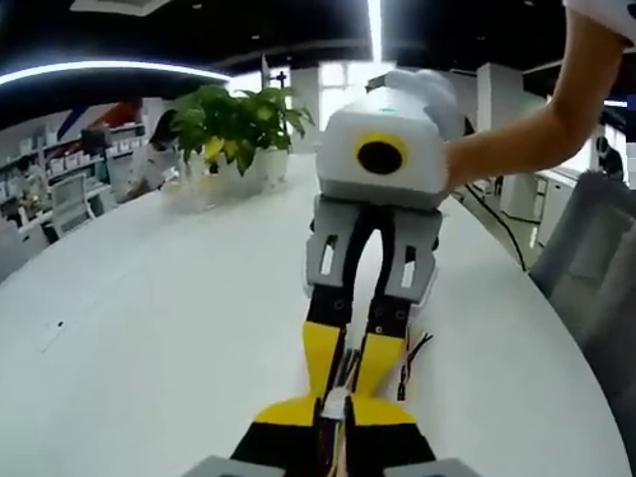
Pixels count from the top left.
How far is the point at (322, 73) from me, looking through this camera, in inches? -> That's 174.8 in.
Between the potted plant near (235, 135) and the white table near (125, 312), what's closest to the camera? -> Closer: the white table
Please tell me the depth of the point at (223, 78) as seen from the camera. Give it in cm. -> Around 461.9 cm.
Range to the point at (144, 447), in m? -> I'd say 0.108 m.
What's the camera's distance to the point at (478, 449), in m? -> Depth: 0.100 m.
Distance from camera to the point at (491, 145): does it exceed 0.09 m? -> Yep
